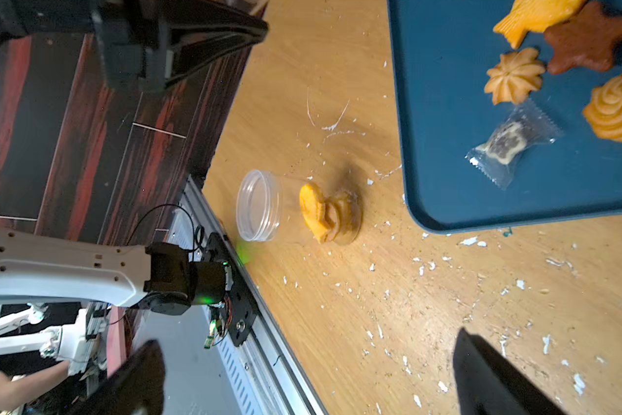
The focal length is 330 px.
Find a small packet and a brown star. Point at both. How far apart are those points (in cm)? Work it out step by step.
Small packet: pixel (527, 128), depth ≈ 25.1 cm
Brown star: pixel (585, 38), depth ≈ 22.6 cm
Gap across the image ≈ 6.0 cm
Depth gap = 25.1 − 22.6 = 2.5 cm
Total distance = √(gap across the image² + depth gap²) = √(6.0² + 2.5²) = 6.5 cm
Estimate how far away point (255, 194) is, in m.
0.316
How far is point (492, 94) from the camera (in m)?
0.283
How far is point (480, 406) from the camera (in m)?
0.080
